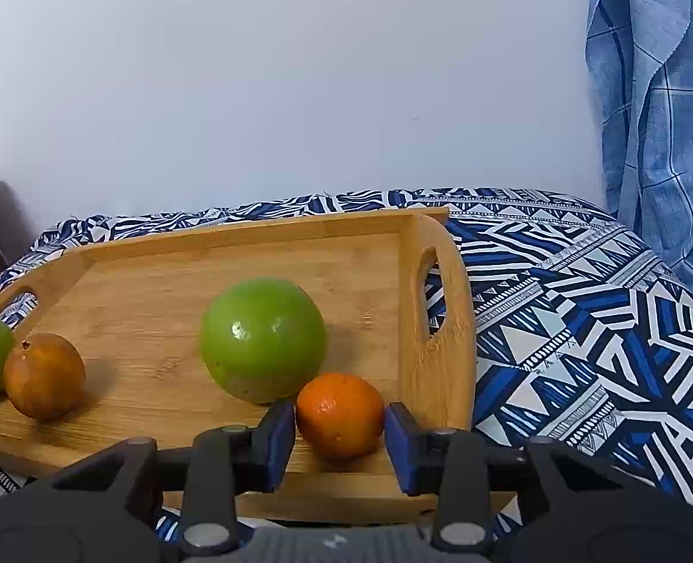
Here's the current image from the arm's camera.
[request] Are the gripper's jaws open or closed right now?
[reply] They are partly open, with an orange fruit between them.
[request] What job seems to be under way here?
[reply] Picking up or placing fruit
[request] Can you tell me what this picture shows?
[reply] A black and blue gripper reaches around an orange fruit on a wooden tray that also holds a large green fruit and other fruit, set on a blue, black and white patterned cloth.
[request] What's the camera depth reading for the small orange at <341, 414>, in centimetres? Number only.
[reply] 13.7
